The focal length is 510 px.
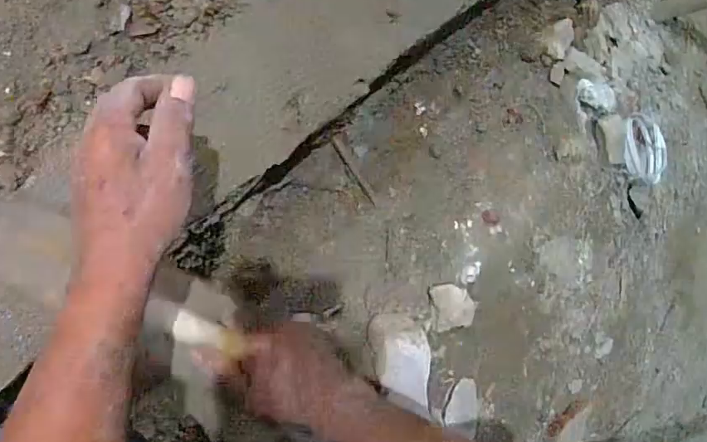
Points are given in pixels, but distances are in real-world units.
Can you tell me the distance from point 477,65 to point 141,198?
2.105 feet

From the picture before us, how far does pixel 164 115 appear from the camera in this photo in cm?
27.0

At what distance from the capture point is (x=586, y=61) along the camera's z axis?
2.862 feet

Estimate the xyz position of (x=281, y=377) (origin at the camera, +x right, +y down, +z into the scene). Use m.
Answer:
(-0.052, 0.119, 0.374)

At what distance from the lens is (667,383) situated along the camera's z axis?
44.27 inches

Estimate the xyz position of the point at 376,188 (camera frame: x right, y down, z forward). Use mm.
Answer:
(32, -43, 682)

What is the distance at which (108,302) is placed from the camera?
0.235 meters

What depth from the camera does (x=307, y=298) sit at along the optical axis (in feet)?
2.156

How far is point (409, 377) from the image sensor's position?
68.5 cm

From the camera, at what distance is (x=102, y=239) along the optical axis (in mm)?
238

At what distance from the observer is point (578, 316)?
0.898 m

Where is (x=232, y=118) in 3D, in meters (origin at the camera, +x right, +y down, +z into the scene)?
(-0.115, -0.100, 0.481)

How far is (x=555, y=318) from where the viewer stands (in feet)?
2.843

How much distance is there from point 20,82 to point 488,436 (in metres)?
0.869
